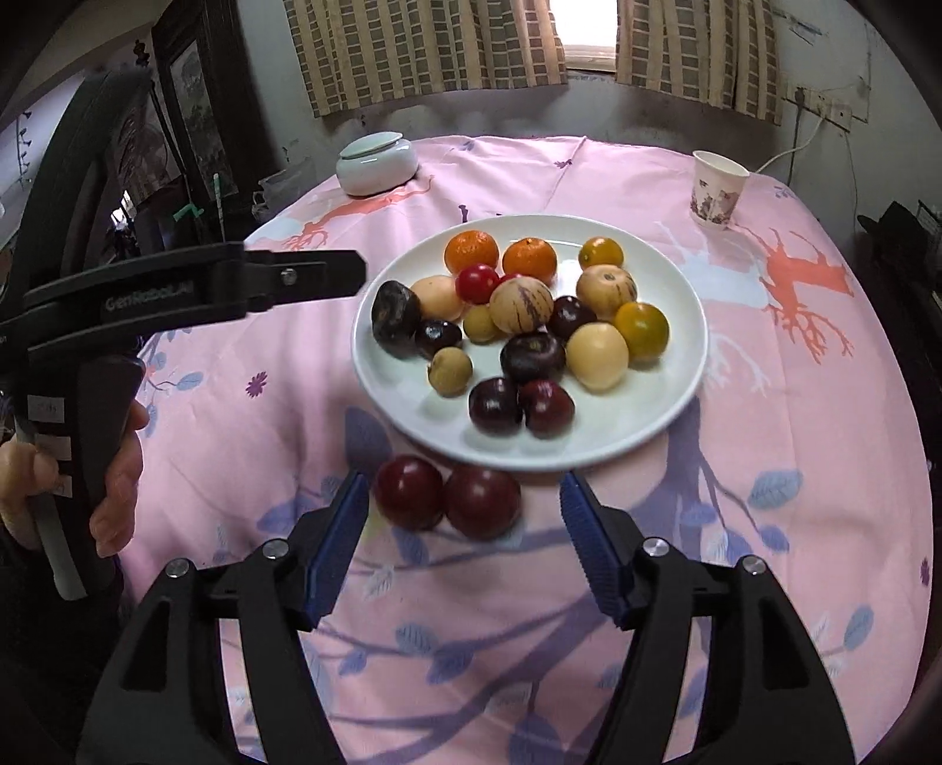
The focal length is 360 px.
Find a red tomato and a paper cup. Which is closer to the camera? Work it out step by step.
Red tomato: at (476, 282), depth ≈ 24.8 cm
Paper cup: at (721, 179), depth ≈ 27.6 cm
Compare the depths: 24.8 < 27.6
Answer: red tomato
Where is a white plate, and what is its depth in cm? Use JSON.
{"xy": [616, 421], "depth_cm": 20.2}
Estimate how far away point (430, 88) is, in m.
0.81
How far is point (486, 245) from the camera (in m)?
0.28
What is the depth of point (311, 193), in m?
0.58
